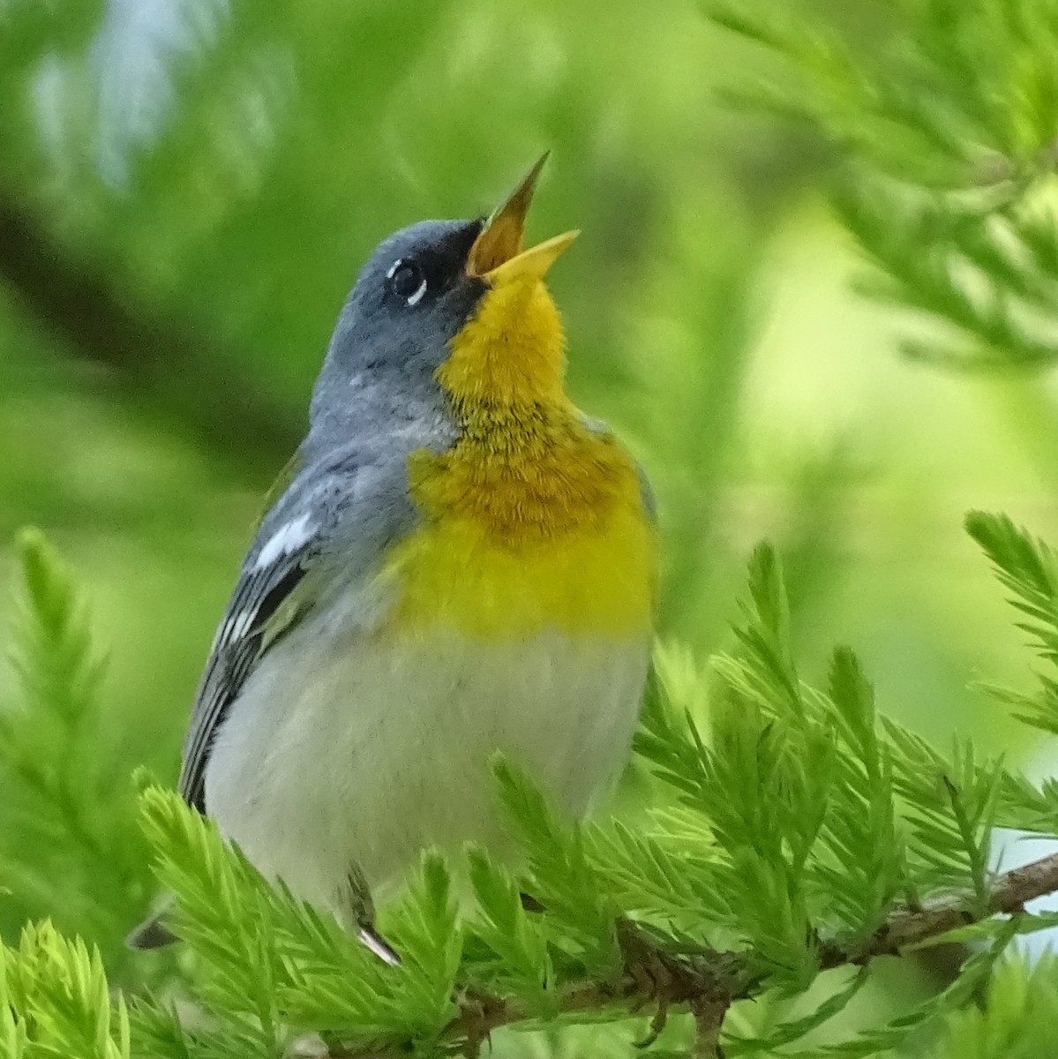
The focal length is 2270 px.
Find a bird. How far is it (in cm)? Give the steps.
Pixel: (429, 587)
Opposite edges: (340, 917), (544, 161)
Apparent size = sqrt((544 - 340)**2 + (917 - 161)**2) = 783 px
Real size ~ 8.7 cm
Depth = focal length * real size / apparent size = 2270 * 8.7 / 783 = 25.2 cm
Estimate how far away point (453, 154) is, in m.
0.30
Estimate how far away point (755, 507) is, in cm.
29.3
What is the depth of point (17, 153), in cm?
27.0
